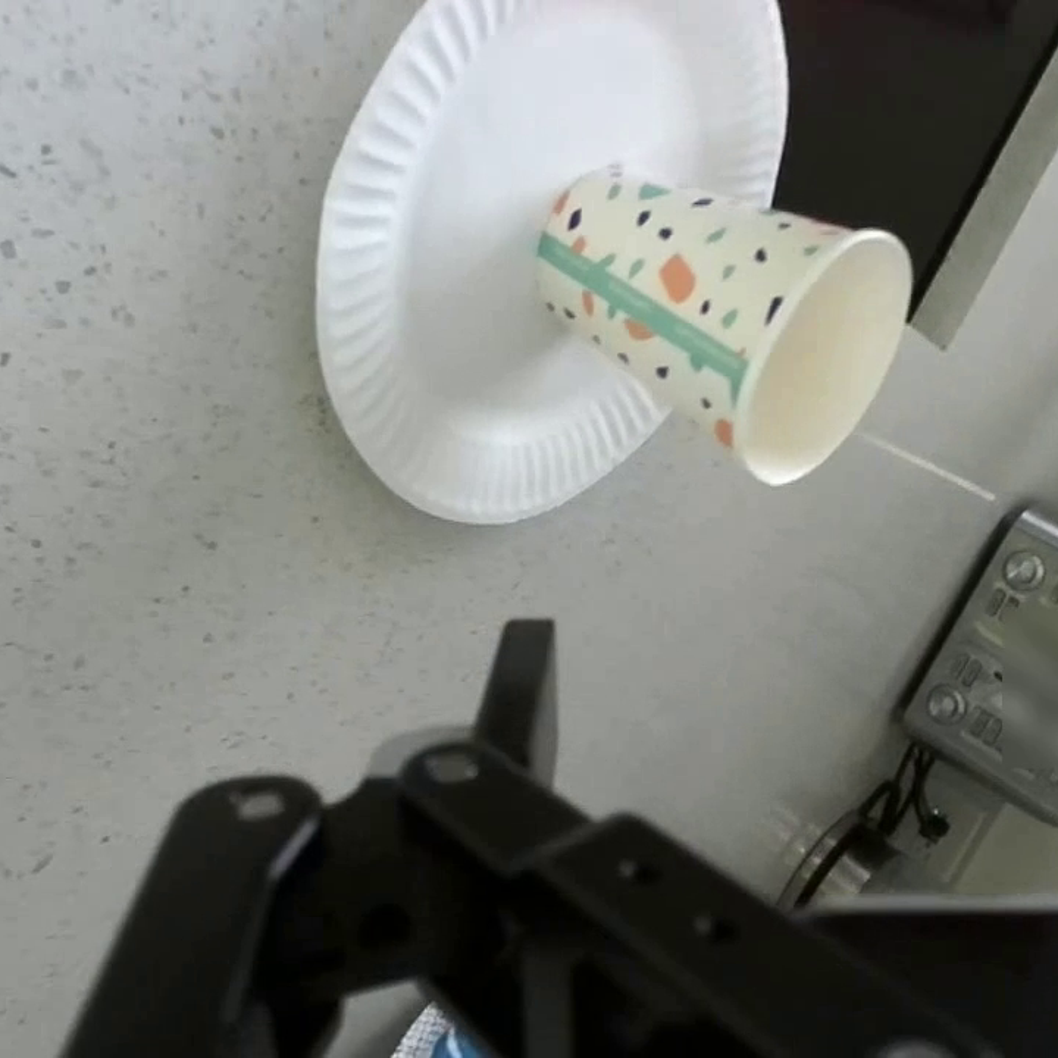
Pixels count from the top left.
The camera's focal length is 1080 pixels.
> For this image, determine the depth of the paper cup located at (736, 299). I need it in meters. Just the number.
0.329
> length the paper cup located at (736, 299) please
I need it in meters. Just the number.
0.128
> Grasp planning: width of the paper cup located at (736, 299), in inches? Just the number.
2.8
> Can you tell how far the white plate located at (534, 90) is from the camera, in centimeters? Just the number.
34.6
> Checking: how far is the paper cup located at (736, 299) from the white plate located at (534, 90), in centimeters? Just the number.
9.7
